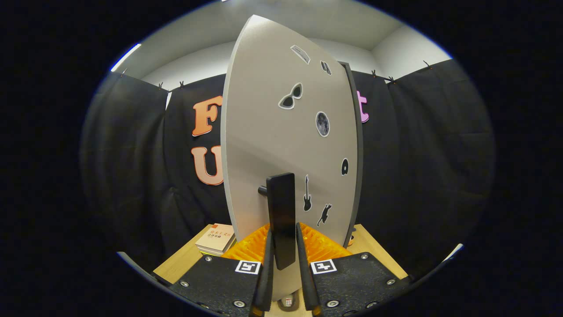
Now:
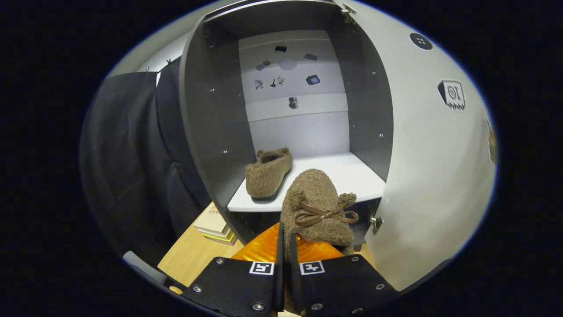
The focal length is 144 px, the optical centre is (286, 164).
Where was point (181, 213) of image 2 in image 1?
[172, 232]
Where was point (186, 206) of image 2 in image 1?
[178, 229]
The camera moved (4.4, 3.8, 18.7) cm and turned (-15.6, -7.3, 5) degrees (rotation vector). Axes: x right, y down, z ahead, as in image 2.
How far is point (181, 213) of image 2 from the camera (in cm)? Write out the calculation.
In image 1: (172, 232)
Lens distortion: too large to triangulate
Estimated depth ≈ 84.7 cm
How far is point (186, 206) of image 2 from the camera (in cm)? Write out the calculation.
In image 1: (178, 229)
Lens distortion: too large to triangulate
Estimated depth ≈ 87.2 cm
